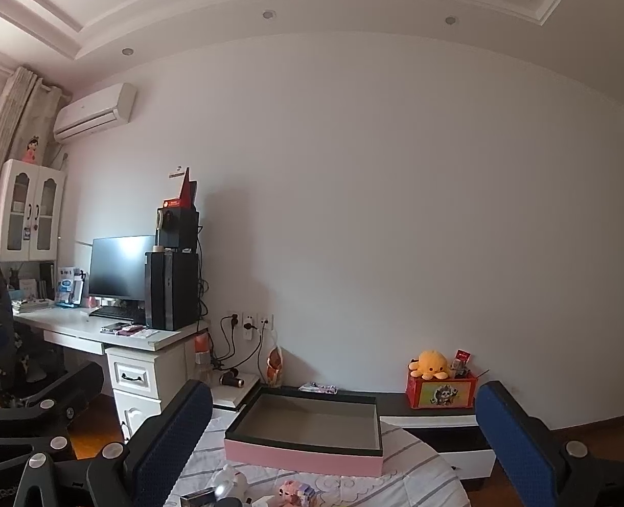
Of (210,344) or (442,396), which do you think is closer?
(442,396)

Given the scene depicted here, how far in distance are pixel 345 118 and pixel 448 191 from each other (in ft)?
2.292

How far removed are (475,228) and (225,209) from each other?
1.369 m

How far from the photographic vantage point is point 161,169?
5.879 feet

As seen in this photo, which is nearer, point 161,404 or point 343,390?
point 161,404

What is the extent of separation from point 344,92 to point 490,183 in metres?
0.977

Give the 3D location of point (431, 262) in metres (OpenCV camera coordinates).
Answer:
(0.613, 0.037, 1.552)

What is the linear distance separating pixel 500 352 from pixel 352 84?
1.763m

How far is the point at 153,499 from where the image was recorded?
0.058 metres

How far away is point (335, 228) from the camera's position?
1.625 metres

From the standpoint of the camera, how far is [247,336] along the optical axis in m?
1.632

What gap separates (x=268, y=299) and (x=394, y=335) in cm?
68.5

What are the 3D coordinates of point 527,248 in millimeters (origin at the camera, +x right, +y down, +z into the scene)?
(1203, -67, 1483)

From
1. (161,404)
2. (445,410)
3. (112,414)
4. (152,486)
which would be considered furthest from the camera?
(112,414)

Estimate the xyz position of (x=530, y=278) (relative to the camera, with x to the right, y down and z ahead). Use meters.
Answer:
(1.228, 0.105, 1.468)

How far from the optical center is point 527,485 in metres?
0.053

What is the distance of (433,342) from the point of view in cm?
152.4

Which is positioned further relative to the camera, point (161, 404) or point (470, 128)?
point (470, 128)

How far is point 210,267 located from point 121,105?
1.396 meters

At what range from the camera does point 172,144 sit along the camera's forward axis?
70.63 inches

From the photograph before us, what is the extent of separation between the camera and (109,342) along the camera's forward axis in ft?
3.825

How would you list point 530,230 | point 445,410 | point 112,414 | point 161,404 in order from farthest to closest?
point 112,414 > point 530,230 > point 445,410 > point 161,404

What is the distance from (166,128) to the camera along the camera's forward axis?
181.3 cm
